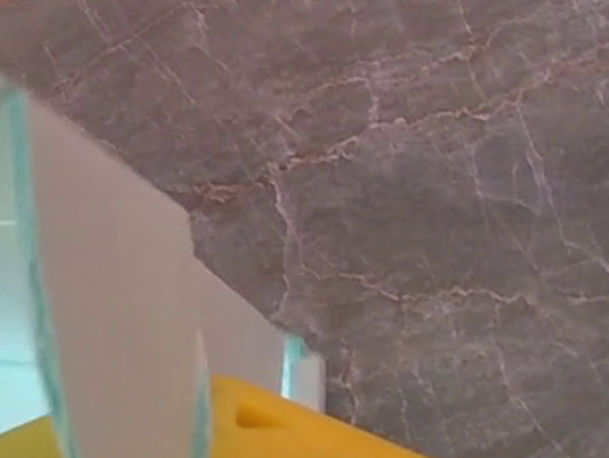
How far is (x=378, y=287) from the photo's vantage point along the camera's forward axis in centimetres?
21.6

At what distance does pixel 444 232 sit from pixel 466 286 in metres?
0.015

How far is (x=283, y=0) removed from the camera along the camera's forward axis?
0.781ft

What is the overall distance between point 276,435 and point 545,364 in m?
0.144

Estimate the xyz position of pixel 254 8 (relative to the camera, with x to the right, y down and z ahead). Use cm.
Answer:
(-1.6, -7.0, 23.9)

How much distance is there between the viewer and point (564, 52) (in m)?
0.225

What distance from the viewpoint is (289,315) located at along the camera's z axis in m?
0.217

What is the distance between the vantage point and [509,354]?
20.9 centimetres

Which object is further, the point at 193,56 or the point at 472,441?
the point at 193,56

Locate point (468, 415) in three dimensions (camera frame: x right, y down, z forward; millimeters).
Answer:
(40, 46, 207)

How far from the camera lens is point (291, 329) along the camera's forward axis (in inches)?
8.49

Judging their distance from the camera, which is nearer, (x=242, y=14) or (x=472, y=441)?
(x=472, y=441)

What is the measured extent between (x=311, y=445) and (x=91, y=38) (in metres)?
0.199

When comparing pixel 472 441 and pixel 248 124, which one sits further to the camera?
pixel 248 124

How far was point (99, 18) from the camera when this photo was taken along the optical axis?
0.245 meters

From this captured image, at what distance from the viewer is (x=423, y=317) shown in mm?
213

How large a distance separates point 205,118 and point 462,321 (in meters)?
0.093
